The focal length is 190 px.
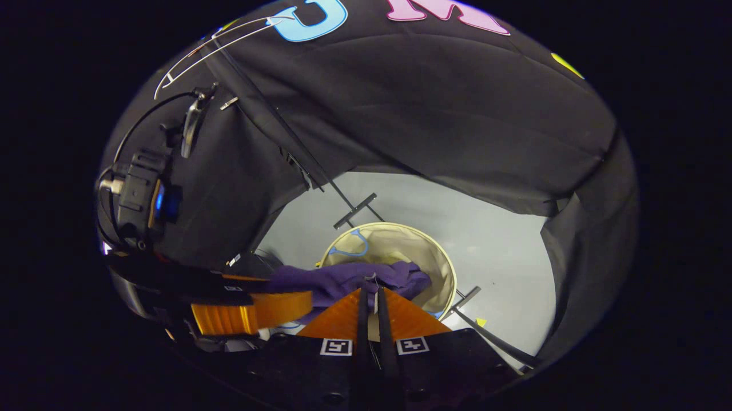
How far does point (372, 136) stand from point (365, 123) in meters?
0.093

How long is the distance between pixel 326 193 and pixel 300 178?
261mm

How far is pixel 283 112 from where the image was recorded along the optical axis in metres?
0.752

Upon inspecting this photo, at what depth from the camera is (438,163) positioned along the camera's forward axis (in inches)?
31.42

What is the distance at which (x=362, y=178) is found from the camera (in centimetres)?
113.1

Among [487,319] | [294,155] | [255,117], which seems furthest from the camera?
[294,155]

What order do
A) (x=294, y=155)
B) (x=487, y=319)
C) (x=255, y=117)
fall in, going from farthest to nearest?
(x=294, y=155)
(x=255, y=117)
(x=487, y=319)

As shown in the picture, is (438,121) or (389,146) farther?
(389,146)

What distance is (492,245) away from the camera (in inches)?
27.89

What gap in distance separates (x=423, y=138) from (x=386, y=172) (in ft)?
1.377

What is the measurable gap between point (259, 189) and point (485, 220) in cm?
132.4

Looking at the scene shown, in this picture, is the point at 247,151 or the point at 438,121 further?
the point at 247,151

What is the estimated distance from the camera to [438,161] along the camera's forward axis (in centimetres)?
78.1

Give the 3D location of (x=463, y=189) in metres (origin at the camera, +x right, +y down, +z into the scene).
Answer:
(0.510, -0.126, 0.868)

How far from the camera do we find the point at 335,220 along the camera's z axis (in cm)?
104.7

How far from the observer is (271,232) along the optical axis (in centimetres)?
119.0

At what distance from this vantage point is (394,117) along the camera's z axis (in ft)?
2.073

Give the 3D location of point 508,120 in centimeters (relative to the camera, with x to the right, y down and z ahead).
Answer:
(46.2, -33.5, 39.1)

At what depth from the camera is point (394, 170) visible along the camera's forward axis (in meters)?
1.035

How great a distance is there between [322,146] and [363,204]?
45.4 cm

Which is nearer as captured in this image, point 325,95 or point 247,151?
point 325,95

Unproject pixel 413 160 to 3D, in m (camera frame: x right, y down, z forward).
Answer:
(0.231, -0.278, 0.856)

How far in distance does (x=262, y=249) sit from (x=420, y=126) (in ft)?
4.309
